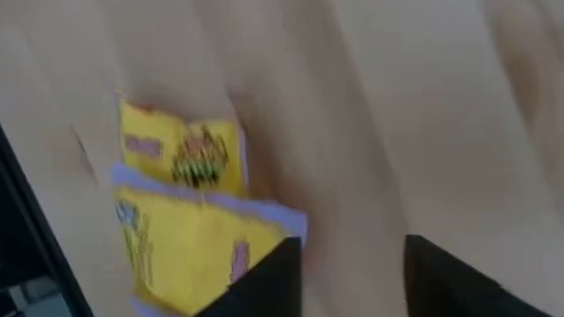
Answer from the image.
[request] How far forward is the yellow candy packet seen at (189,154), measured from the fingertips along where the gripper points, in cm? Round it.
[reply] 5
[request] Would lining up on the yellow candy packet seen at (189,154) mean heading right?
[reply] Nope
